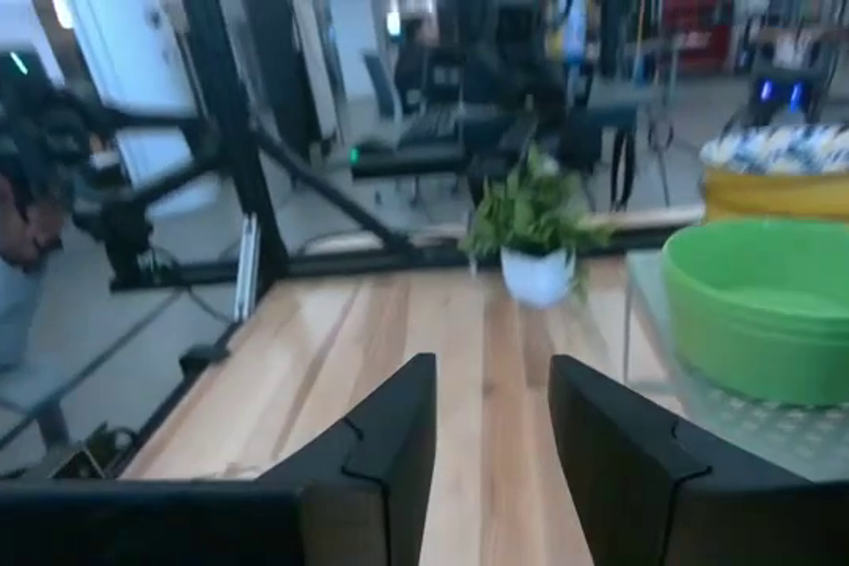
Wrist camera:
The straight-line distance between the gripper tips and the green bowl at column 813, row 277 is twenty-eight centimetres.
